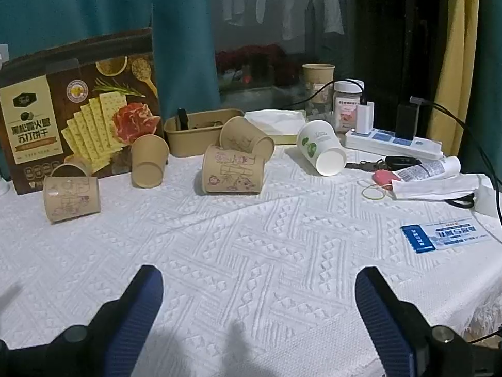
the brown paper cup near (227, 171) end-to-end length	9 cm.
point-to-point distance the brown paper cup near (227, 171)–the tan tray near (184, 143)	19 cm.
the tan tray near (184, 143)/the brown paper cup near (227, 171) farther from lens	The tan tray.
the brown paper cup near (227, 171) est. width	6 cm.
